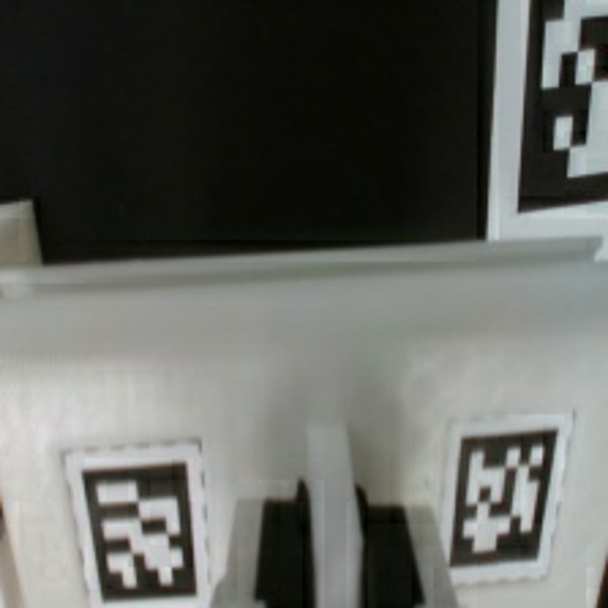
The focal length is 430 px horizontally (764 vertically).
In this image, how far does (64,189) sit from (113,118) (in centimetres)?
2.1

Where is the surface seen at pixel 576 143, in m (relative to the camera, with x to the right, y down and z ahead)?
(0.097, -0.032, 0.153)

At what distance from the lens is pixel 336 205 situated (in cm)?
14.9

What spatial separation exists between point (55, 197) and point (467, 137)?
138 mm

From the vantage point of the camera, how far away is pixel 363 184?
14.9cm

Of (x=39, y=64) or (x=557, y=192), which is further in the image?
(x=557, y=192)

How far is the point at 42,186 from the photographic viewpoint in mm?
139

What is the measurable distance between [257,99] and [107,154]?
49 mm

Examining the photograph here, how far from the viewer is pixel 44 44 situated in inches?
5.17

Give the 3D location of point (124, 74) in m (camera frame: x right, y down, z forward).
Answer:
(-0.056, -0.040, 0.135)

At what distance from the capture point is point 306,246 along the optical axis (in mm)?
151

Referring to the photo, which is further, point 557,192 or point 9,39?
point 557,192

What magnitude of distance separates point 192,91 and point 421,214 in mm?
81

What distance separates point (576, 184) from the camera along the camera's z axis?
0.16 metres

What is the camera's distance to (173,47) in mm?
135

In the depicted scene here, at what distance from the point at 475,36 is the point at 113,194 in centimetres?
12.3

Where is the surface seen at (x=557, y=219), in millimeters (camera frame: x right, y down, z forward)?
(93, -17, 158)

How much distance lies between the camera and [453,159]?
0.15m

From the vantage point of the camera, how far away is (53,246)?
14.3cm

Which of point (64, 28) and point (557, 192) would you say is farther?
point (557, 192)
